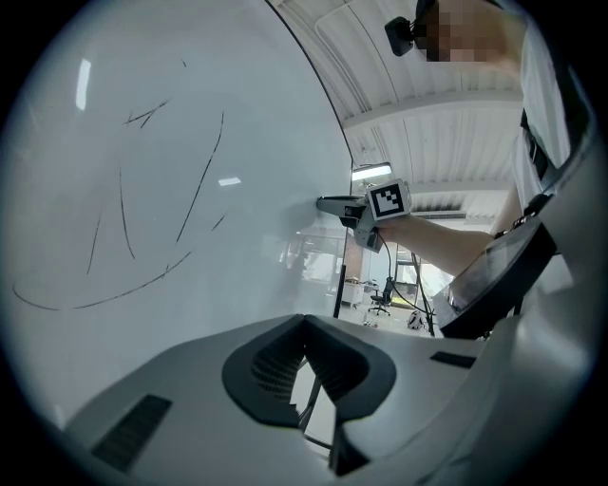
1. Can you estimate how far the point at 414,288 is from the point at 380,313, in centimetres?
156.3 cm
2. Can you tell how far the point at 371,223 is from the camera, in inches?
10.4 in
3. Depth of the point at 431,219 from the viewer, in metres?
2.945 m
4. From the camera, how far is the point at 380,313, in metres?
3.882 m
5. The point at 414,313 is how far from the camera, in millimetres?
2851 mm
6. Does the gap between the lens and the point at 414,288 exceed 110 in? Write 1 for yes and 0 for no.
1
